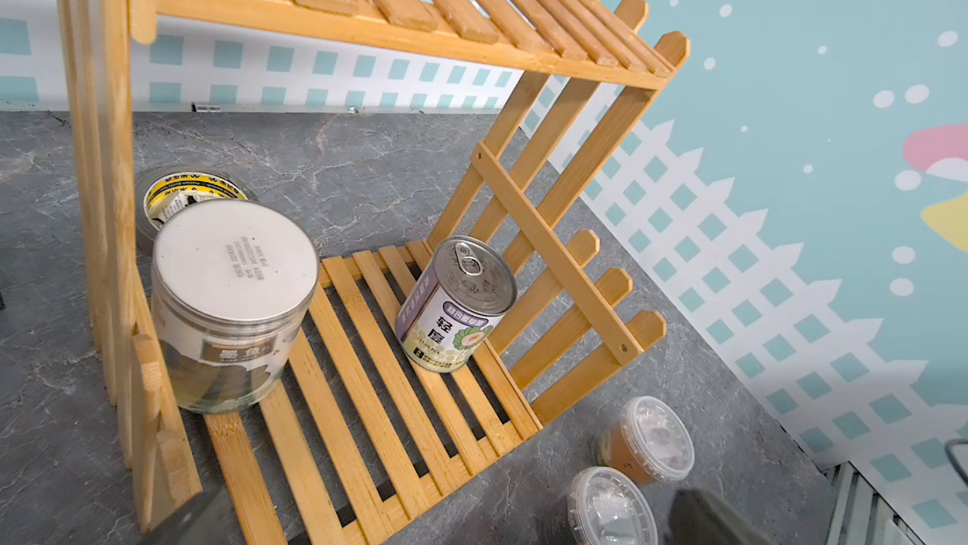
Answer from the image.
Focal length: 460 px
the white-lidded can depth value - 24.3 centimeters
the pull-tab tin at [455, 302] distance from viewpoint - 33.9 centimeters
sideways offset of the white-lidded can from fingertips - left by 11.1 centimeters
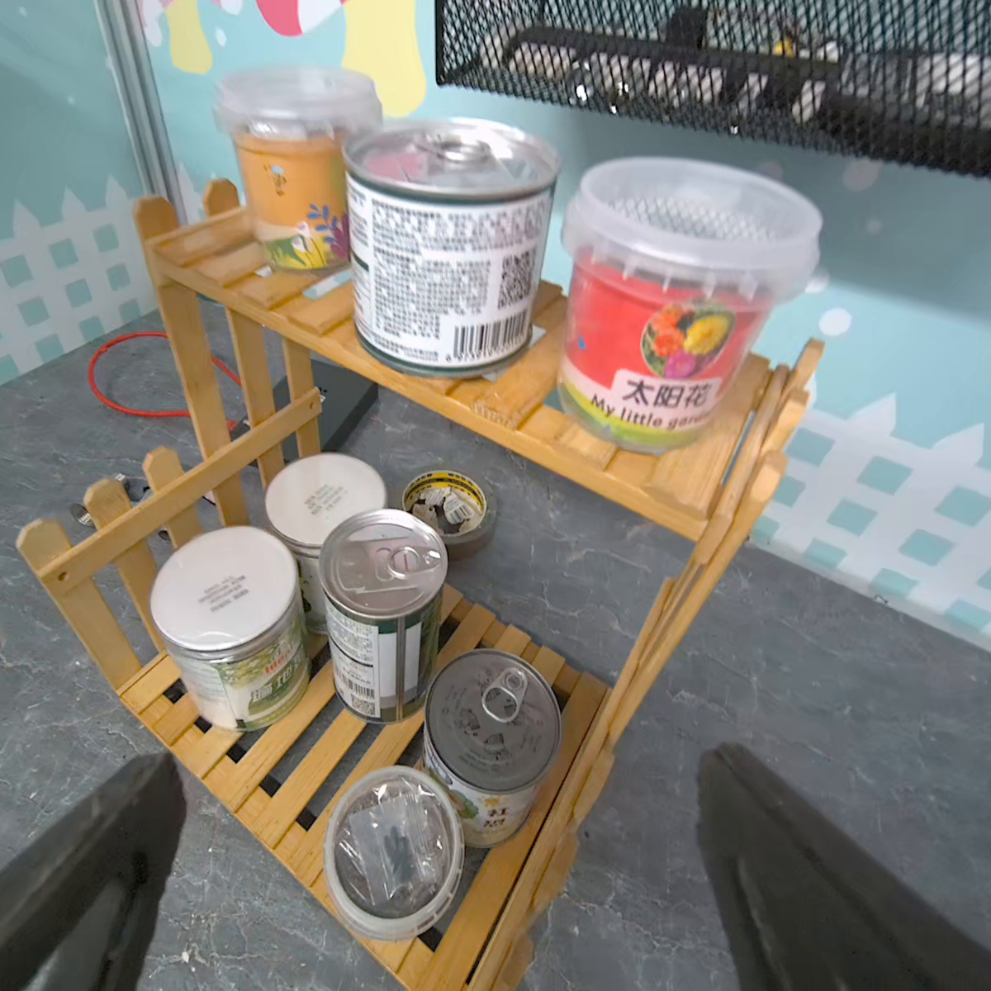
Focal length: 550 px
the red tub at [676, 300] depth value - 14.8 centimeters
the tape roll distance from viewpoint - 53.8 centimeters
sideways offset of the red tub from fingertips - right by 6.3 centimeters
